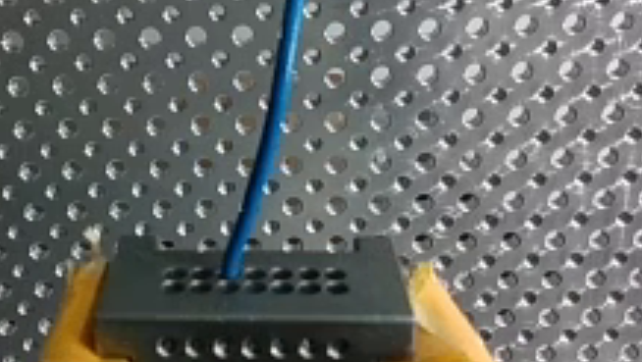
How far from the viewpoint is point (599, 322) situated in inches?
17.26

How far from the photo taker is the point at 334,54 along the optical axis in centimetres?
38.4

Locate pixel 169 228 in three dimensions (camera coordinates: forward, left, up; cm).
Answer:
(40.8, 7.0, -2.2)

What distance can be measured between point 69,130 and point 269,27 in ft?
0.331

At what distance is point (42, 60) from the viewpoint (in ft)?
1.236

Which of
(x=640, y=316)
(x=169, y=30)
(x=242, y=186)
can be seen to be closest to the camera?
(x=169, y=30)

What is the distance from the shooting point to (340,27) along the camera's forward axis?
38.0 cm

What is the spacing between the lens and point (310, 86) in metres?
0.389

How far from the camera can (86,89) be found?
38.2 centimetres

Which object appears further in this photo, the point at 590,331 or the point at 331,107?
the point at 590,331

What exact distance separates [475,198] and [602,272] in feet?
0.235

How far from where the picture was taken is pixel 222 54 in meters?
0.381

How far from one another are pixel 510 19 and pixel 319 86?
0.280ft

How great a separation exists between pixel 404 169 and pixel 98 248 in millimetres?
145

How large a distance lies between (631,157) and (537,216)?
4.8 centimetres

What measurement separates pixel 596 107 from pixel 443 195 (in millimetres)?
76

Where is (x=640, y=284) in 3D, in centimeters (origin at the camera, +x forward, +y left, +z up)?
(43.2, -14.9, -4.8)

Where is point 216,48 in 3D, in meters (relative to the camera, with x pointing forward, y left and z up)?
(0.380, 0.045, 0.057)

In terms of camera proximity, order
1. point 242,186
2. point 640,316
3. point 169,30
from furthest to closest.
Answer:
point 640,316 > point 242,186 > point 169,30

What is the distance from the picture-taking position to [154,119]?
1.276 ft

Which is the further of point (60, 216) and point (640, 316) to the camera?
point (640, 316)

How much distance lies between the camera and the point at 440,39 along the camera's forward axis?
0.385 metres

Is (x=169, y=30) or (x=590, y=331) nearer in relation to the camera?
(x=169, y=30)
